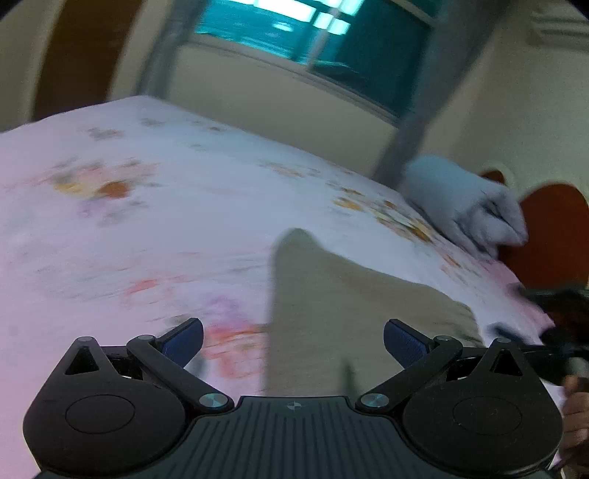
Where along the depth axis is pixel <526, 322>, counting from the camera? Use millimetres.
It's roughly 632 millimetres from the lens.
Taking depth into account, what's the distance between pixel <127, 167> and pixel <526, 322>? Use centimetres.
Looks like 113.2 centimetres.
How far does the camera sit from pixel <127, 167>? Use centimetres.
Looks like 42.0 centimetres.
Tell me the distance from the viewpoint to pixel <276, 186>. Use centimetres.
62.2 centimetres from the camera.
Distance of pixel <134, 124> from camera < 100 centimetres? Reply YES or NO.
YES.
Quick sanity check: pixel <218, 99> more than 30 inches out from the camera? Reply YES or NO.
YES.
